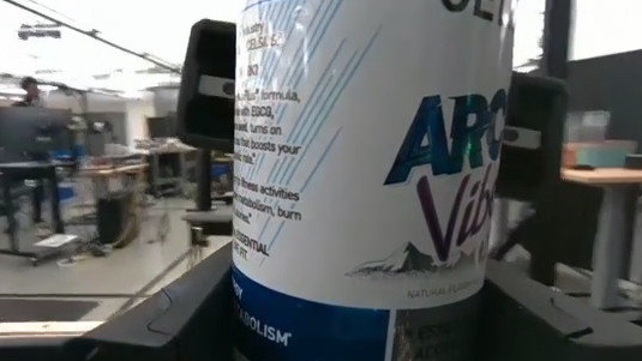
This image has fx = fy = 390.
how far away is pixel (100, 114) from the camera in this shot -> Relative to the camera, pixel (100, 114) sits at a depth of 464 cm.
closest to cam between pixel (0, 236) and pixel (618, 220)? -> Checking pixel (0, 236) against pixel (618, 220), the one with less depth is pixel (618, 220).
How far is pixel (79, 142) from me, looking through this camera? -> The range from the camera to pixel (79, 142) is 401 cm.
